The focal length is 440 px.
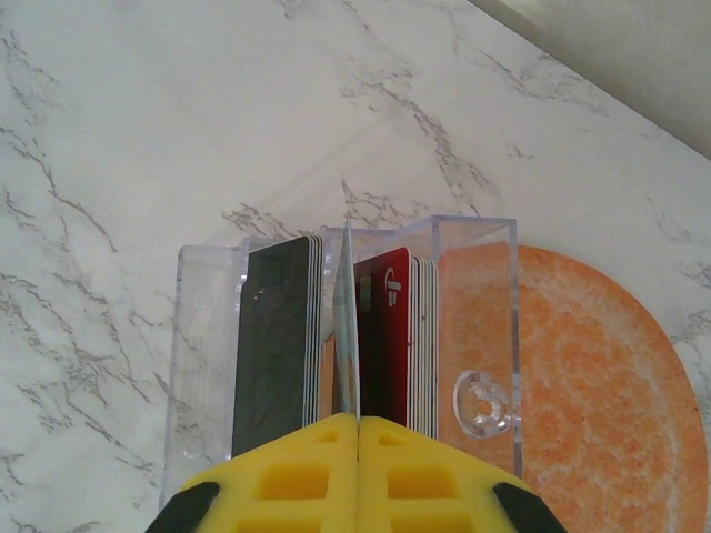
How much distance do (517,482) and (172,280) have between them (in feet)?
0.541

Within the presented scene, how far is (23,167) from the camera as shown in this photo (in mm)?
184

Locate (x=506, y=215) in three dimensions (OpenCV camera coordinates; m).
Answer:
(0.078, -0.028, 0.227)

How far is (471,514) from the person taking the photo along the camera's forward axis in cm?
5.7

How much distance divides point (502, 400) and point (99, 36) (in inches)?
9.89

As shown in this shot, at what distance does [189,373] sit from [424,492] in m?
0.141

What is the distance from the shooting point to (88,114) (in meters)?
0.192

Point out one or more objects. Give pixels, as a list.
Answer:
- thin pale teal card (348, 323)
- clear plastic box (478, 289)

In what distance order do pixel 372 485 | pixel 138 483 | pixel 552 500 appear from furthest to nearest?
pixel 552 500 → pixel 138 483 → pixel 372 485

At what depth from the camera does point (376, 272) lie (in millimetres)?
125

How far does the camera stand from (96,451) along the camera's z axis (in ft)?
0.575

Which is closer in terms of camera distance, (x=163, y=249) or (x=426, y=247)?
(x=163, y=249)

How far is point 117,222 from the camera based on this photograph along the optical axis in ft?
0.618

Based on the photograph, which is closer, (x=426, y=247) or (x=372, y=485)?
(x=372, y=485)

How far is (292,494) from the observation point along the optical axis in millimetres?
71

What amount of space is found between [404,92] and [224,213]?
11.0 centimetres

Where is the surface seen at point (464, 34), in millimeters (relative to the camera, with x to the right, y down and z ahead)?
(60, -128, 236)

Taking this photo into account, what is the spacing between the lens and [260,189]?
0.203m
